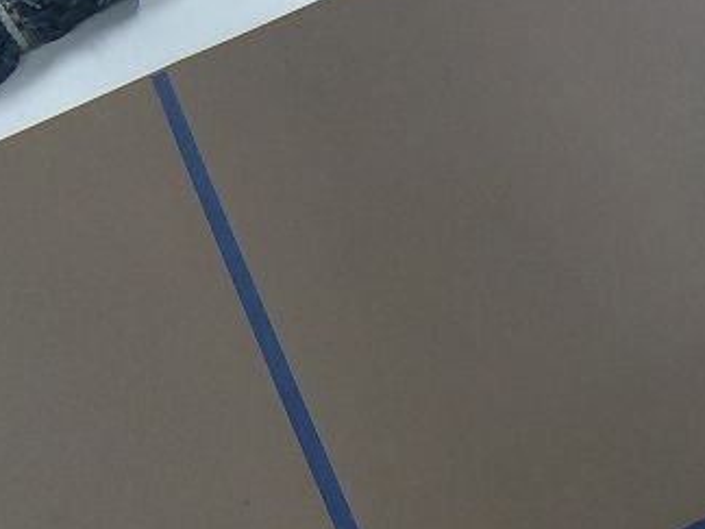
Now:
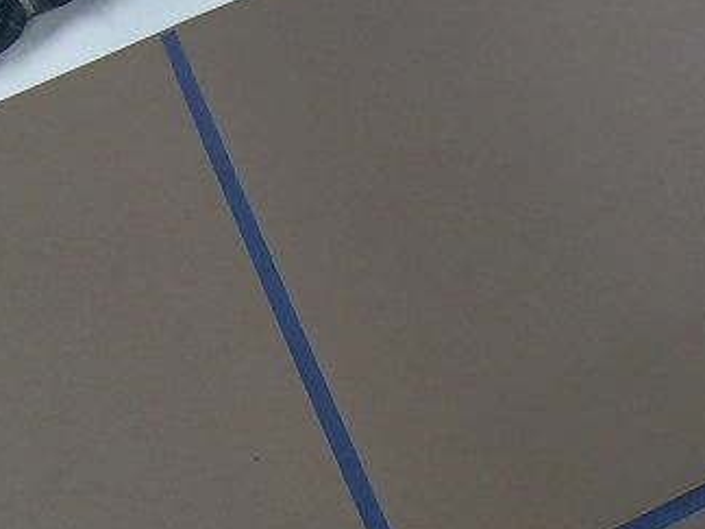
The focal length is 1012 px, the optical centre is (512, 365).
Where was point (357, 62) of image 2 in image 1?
[346, 103]
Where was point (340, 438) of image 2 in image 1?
[329, 481]
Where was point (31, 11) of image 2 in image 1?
[25, 47]
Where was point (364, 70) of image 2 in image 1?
[353, 112]
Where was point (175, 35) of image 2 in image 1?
[166, 74]
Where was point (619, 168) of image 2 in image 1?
[604, 210]
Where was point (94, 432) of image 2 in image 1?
[87, 475]
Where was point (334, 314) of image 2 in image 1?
[323, 357]
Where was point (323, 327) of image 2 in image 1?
[312, 370]
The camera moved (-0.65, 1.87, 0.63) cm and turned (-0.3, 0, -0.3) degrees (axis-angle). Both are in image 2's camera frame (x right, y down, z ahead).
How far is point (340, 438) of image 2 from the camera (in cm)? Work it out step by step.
Same point in image 1: (329, 481)
Lens distortion: small
With the camera's turn undone = (329, 481) rotated by (0.3, 0, 0.3) degrees = (329, 475)
Disparity in y = 475 − 438 = 37 px
Pixels from centre = 475 − 365 = 110 px
Depth = (focal length × move down − pixels from centre × move ahead) ÷ disparity = (1012 × 1.87 − 110 × 0.63) ÷ 37 = (1892.44 − 69.3) ÷ 37 = 1823.14 ÷ 37 = 49.3 cm
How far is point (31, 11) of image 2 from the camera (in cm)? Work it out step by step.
Same point in image 1: (25, 47)
Lens distortion: small
With the camera's turn undone = (25, 47) rotated by (0.3, 0, 0.3) degrees = (26, 39)
Disparity in y = 39 − 11 = 28 px
Pixels from centre = 39 − 365 = -326 px
Depth = (focal length × move down − pixels from centre × move ahead) ÷ disparity = (1012 × 1.87 − (-326) × 0.63) ÷ 28 = (1892.44 − (-205.38)) ÷ 28 = 2097.82 ÷ 28 = 74.9 cm
